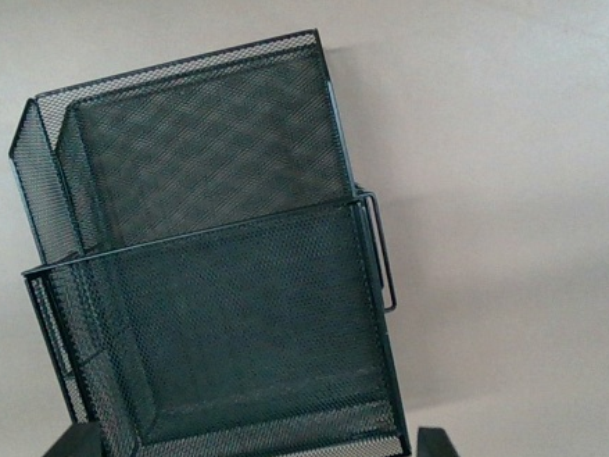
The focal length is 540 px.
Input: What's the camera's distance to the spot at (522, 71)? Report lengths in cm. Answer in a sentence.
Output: The spot at (522, 71) is at a depth of 50.4 cm.
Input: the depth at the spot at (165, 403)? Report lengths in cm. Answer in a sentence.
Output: Measured from the camera, the spot at (165, 403) is 54.8 cm away.
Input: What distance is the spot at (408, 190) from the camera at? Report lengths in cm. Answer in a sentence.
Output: The spot at (408, 190) sits 52.1 cm from the camera.
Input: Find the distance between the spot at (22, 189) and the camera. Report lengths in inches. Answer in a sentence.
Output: The spot at (22, 189) sits 15.5 in from the camera.
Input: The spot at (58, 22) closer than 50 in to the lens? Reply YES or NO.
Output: YES
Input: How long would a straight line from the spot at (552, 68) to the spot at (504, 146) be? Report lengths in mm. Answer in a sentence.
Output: The distance separating the spot at (552, 68) and the spot at (504, 146) is roughly 82 mm.
